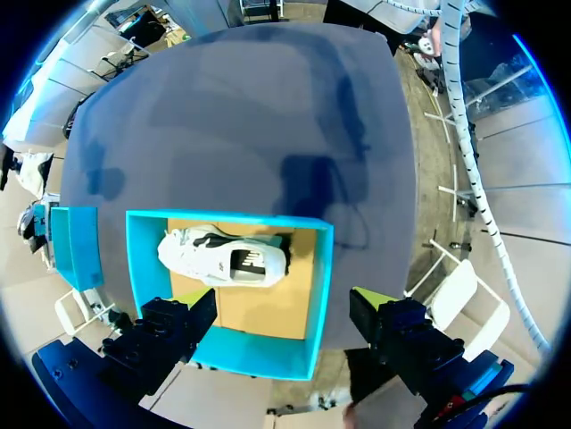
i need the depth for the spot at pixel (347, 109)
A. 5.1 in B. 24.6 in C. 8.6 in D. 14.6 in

D.

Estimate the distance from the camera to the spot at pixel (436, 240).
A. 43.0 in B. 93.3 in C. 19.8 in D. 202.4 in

A.

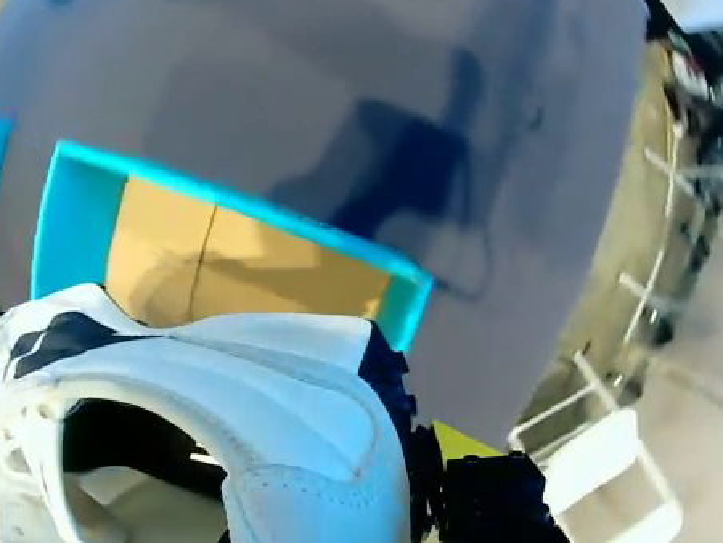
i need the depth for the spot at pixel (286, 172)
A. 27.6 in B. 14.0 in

B.

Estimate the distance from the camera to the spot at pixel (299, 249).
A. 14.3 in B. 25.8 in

A.

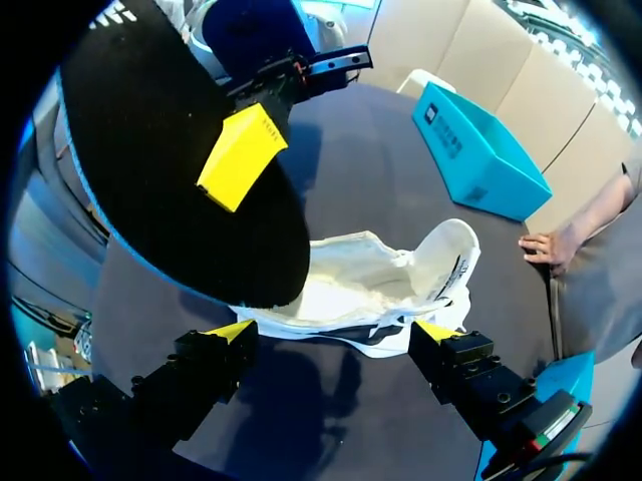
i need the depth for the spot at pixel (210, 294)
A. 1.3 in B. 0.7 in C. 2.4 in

C.

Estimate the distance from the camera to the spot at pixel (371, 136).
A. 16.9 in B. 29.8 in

A.

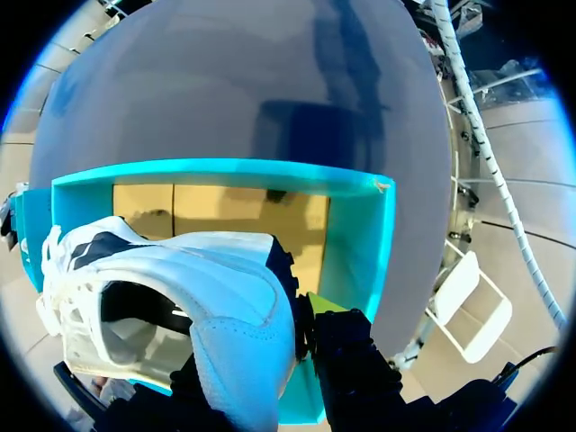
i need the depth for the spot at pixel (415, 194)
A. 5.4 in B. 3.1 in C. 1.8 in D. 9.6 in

D.

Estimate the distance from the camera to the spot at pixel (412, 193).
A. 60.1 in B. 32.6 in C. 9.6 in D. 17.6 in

C.

